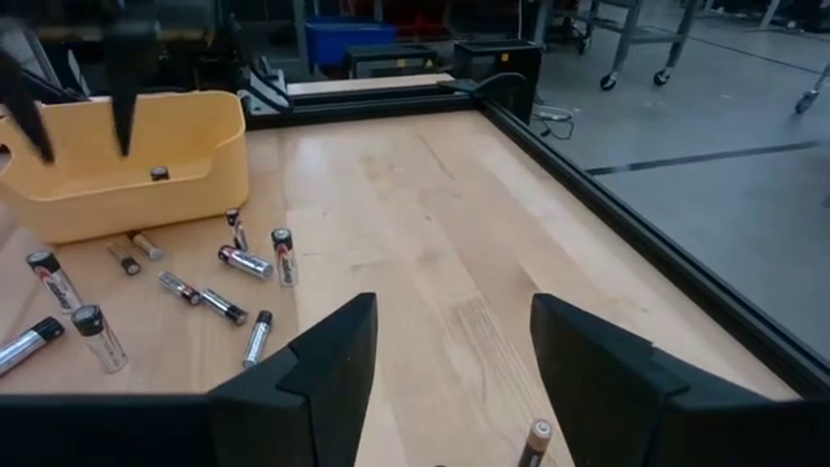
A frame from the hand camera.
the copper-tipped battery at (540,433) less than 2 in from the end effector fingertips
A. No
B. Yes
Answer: A
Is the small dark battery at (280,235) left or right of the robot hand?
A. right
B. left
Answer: B
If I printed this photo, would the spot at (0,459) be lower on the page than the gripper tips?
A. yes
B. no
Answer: A
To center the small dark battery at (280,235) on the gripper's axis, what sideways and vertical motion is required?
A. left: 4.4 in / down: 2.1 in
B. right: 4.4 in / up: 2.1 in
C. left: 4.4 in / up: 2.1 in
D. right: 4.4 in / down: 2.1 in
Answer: A
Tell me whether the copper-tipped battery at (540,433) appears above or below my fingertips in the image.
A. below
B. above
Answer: A
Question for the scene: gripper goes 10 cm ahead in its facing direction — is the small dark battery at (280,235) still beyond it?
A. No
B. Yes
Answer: B
